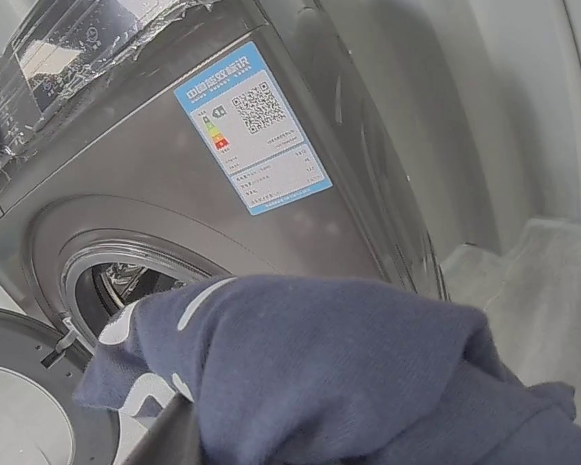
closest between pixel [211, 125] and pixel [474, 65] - Pixel [211, 125].
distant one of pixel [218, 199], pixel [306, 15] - Pixel [306, 15].
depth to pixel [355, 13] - 67.1 centimetres.
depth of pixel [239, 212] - 27.7 centimetres.
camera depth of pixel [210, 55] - 20.6 centimetres.
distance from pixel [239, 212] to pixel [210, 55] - 12.1 centimetres.
